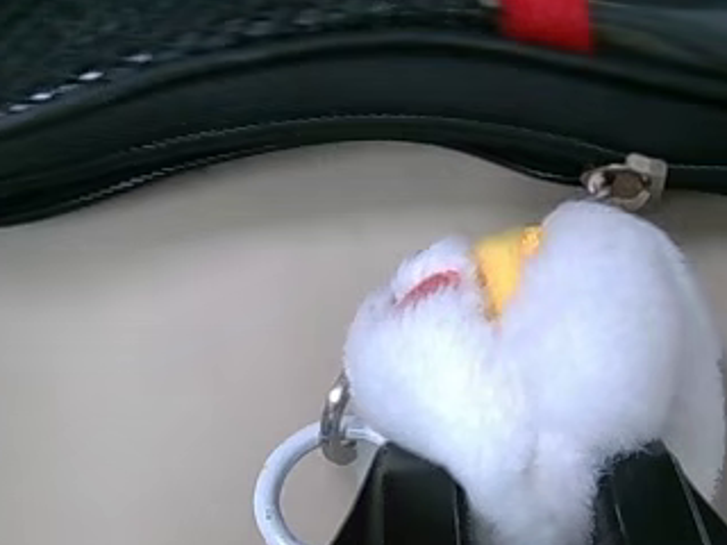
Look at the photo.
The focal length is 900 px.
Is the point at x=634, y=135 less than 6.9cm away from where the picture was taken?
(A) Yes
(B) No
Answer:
(B)
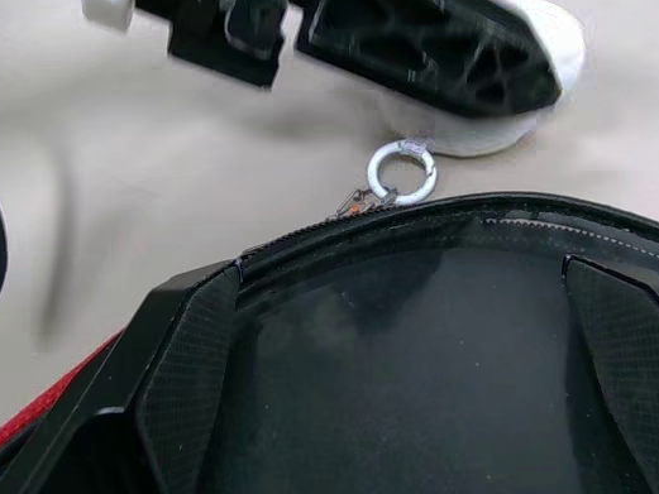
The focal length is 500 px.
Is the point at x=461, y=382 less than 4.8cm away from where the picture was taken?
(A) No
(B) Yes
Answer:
(A)
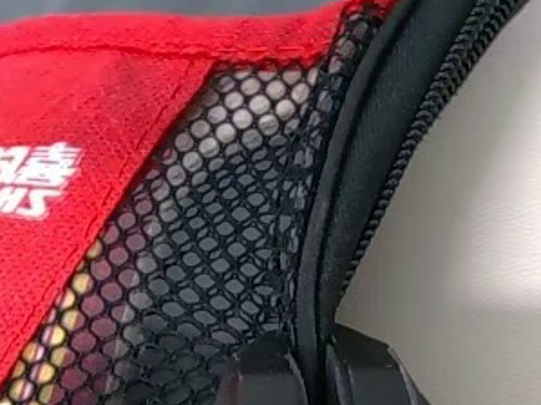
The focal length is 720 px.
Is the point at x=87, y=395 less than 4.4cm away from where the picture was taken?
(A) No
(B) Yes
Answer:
(A)
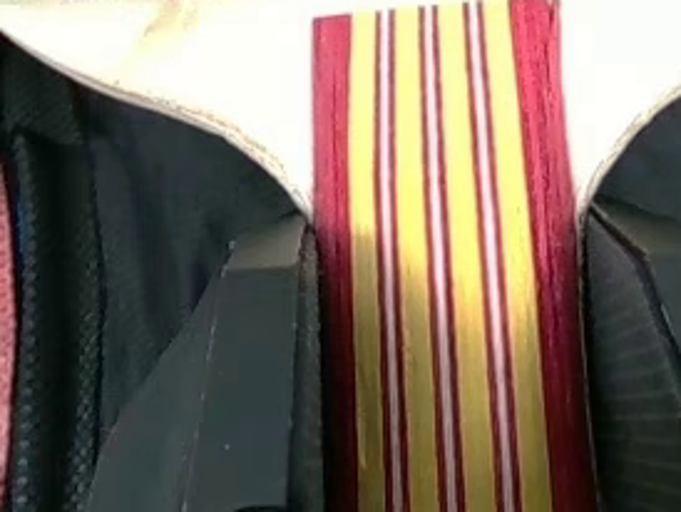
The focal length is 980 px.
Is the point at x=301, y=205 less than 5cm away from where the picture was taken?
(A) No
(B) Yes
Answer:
(A)
